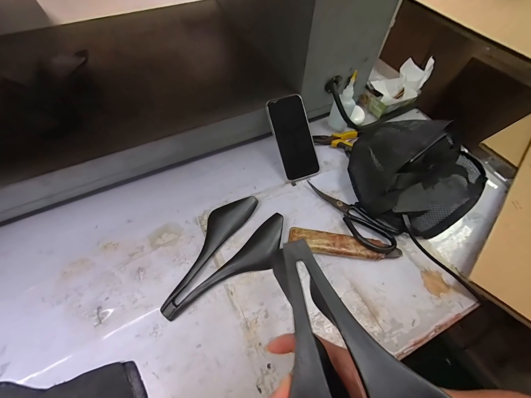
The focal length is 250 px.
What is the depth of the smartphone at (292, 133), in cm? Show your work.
Edges: (281, 97), (305, 178)
Physical size across the line of sight ~ 16.9 cm
Apparent size = sqrt((305 - 281)**2 + (178 - 97)**2) = 84 px
Distance from the camera = focal length * physical size / apparent size = 250 * 16.9 / 84 = 50.3 cm
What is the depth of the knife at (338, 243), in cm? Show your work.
Edges: (288, 238), (402, 254)
Physical size across the line of sight ~ 19.6 cm
Apparent size = sqrt((402 - 288)**2 + (254 - 238)**2) = 115 px
Distance from the camera = focal length * physical size / apparent size = 250 * 19.6 / 115 = 42.6 cm
